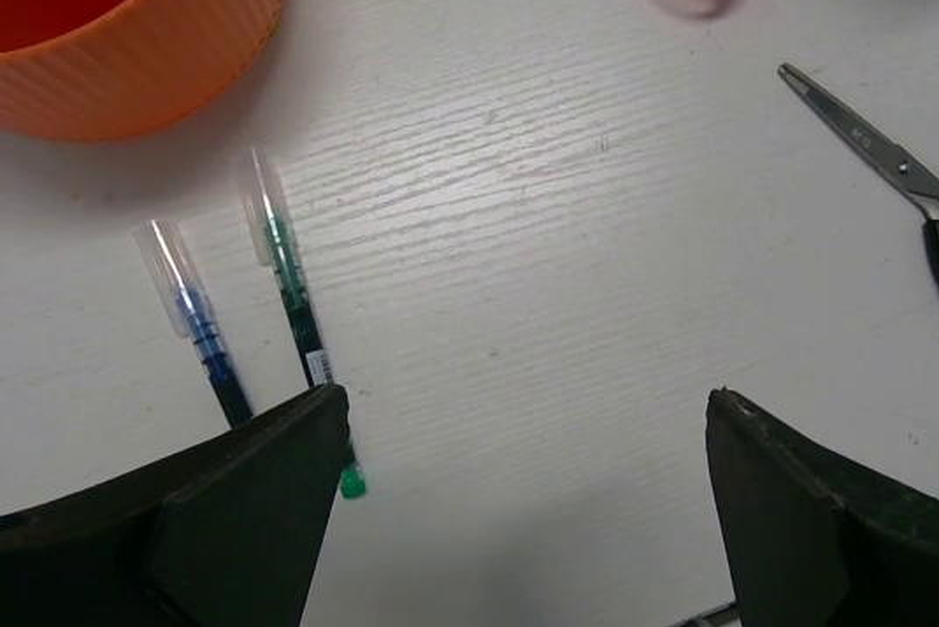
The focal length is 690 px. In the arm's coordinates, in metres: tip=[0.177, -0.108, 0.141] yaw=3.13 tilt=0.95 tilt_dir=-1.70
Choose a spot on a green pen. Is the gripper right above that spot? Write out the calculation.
Green pen: at (286, 285)
Spot straight below the gripper: (482, 384)
Gap right in the image ≈ -0.077 m
Gap up in the image ≈ 0.039 m
Image right, in the arm's axes = (cos(yaw), sin(yaw)) = (cos(3.13), sin(3.13)) = (-1.000, 0.012)
Image up, in the arm's axes = (-sin(yaw), cos(yaw)) = (-0.012, -1.000)
Move = gap right × image right + gap up × image up = -0.077 × (-1.000, 0.012) + 0.039 × (-0.012, -1.000) = (0.077, -0.040) m
Goal = tip + move = (0.177, -0.108) + (0.077, -0.040) = (0.254, -0.148) m
Distance to move = √(0.077² + (-0.040)²) = 0.087 m
Lined up (within 0.02 m)? 0.087 ≥ 0.02, so no
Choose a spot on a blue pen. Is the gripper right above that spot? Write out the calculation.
Blue pen: at (188, 315)
Spot straight below the gripper: (482, 384)
Gap right in the image ≈ -0.114 m
Gap up in the image ≈ 0.027 m
Image right, in the arm's axes = (cos(yaw), sin(yaw)) = (cos(3.13), sin(3.13)) = (-1.000, 0.012)
Image up, in the arm's axes = (-sin(yaw), cos(yaw)) = (-0.012, -1.000)
Move = gap right × image right + gap up × image up = -0.114 × (-1.000, 0.012) + 0.027 × (-0.012, -1.000) = (0.114, -0.028) m
Goal = tip + move = (0.177, -0.108) + (0.114, -0.028) = (0.291, -0.136) m
Distance to move = √(0.114² + (-0.028)²) = 0.117 m
Lined up (within 0.02 m)? 0.117 ≥ 0.02, so no
